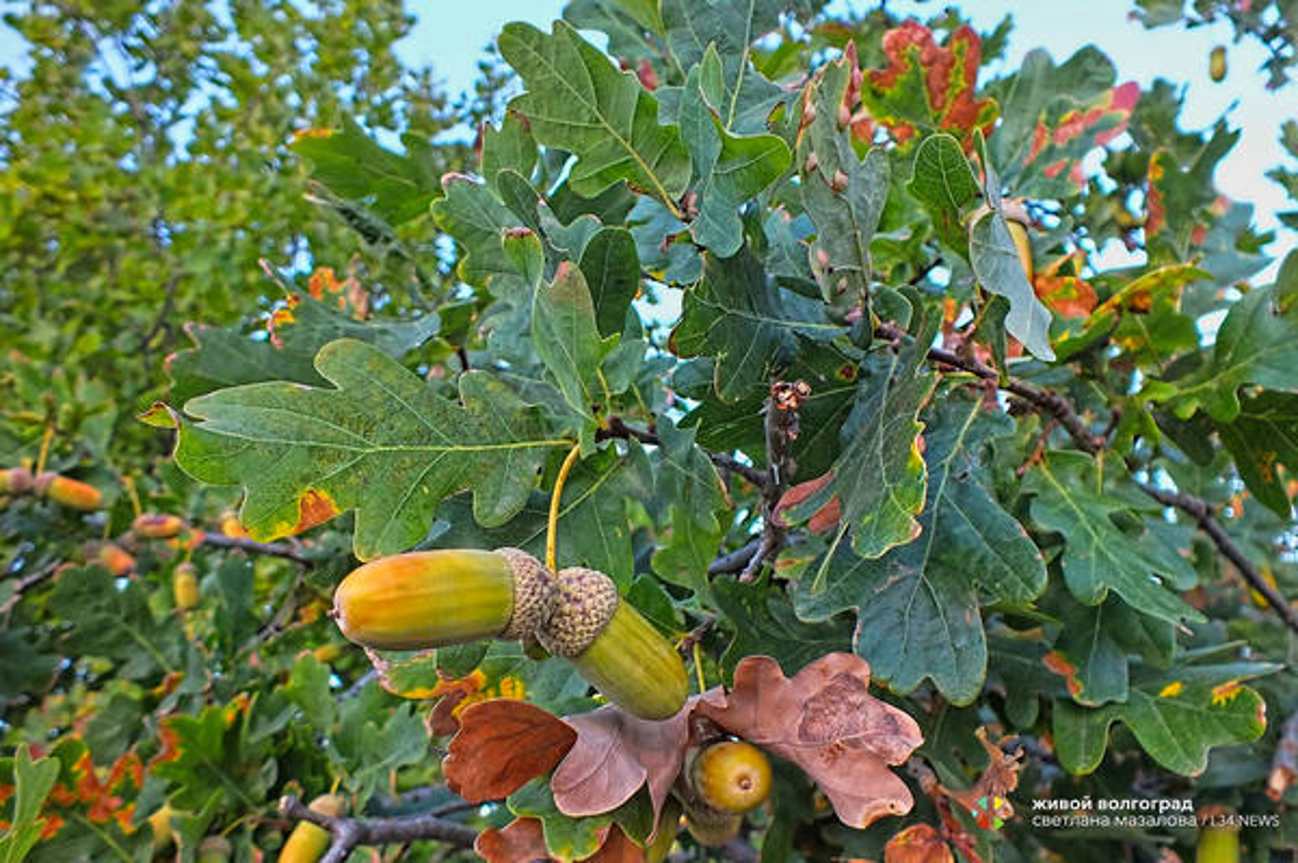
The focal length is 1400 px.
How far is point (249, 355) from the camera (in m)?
0.278
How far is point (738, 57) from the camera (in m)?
0.272
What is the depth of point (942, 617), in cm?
25.5
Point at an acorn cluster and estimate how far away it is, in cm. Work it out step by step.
Location: (515, 613)
Opposite edges: (347, 578), (680, 660)
Apparent size = sqrt((680 - 347)^2 + (660 - 578)^2) = 343 px
True size ≈ 5.4 cm
Depth = focal length * true size / apparent size = 1400 * 5.4 / 343 = 22.0 cm
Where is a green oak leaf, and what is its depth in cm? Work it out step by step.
Location: (366, 448)
Opposite edges: (180, 444), (570, 444)
Apparent size = 570 - 180 = 390 px
True size ≈ 6.4 cm
Depth = focal length * true size / apparent size = 1400 * 6.4 / 390 = 23.0 cm
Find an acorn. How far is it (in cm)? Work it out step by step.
Location: (444, 598)
Opposite edges: (334, 608), (554, 589)
Apparent size = sqrt((554 - 334)^2 + (608 - 589)^2) = 221 px
True size ≈ 3.3 cm
Depth = focal length * true size / apparent size = 1400 * 3.3 / 221 = 20.9 cm
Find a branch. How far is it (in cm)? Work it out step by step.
Location: (1015, 388)
Opposite edges: (883, 323), (1104, 437)
Apparent size = sqrt((1104 - 883)^2 + (437 - 323)^2) = 249 px
True size ≈ 5.2 cm
Depth = focal length * true size / apparent size = 1400 * 5.2 / 249 = 29.2 cm
